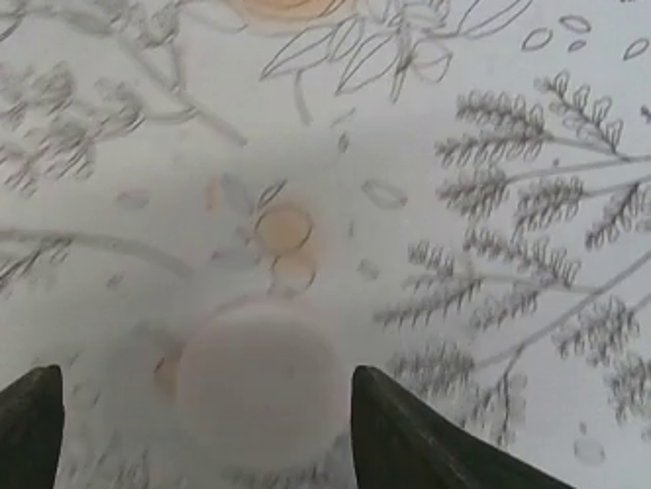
Is point (26, 391) or is point (322, 387) the farther one from the camera? -> Point (322, 387)
Is point (414, 289) less than 40cm out from the lens? -> Yes
am i right that point (593, 6) is further from camera than point (377, 417) -> Yes
Not the pixel distance, the real one: how far is point (377, 417) from point (414, 289) in cm? -> 6.0cm
Find the distance between point (26, 391) and point (593, 6). (Unit: cm) -> 14.5cm
Could you work out the distance between point (51, 313) and point (155, 350) in cm? -> 2.6cm
Quick one: depth of point (51, 313) in cm? -> 17.6cm
